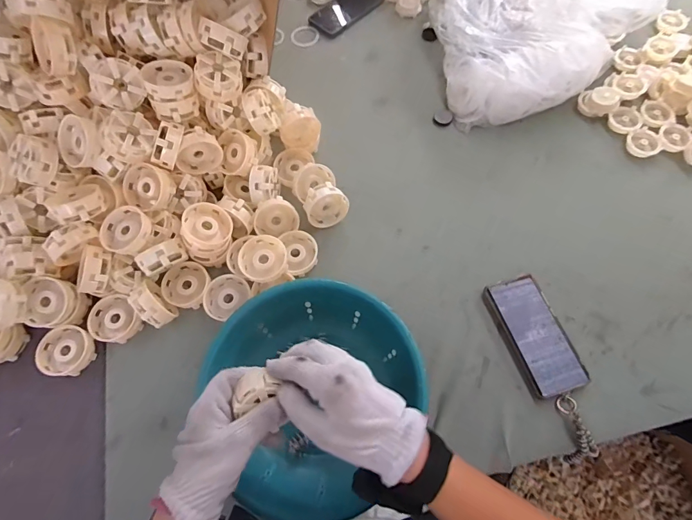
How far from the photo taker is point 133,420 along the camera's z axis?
20.70 inches

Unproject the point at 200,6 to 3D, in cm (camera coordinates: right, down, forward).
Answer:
(-21.1, -36.8, 55.6)

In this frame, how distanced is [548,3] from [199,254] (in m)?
0.810

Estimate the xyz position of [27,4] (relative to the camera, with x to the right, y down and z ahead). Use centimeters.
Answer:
(-38.2, -30.6, 45.8)

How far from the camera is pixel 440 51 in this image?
778 mm

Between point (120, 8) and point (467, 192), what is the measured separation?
1.947ft

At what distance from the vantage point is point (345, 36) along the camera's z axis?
2.651 ft

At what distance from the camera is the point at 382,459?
32.6cm

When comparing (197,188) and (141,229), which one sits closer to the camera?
(141,229)

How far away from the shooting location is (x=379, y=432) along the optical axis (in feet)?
1.085

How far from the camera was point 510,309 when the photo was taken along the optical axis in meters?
0.570

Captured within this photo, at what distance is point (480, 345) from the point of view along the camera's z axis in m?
0.556

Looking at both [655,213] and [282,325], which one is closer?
[282,325]

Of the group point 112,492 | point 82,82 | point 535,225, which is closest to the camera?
point 112,492

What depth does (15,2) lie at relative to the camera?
0.461 metres

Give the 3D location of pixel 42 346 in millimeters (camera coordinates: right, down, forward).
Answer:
(-426, 121, 537)

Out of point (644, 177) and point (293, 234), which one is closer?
point (293, 234)

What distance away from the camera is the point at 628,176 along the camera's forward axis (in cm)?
68.5

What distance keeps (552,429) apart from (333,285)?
0.338 meters

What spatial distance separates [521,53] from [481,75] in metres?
0.076

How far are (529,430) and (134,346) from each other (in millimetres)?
558

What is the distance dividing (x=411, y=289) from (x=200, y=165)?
0.381m

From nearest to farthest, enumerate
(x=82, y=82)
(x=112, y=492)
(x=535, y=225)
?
(x=112, y=492) → (x=82, y=82) → (x=535, y=225)
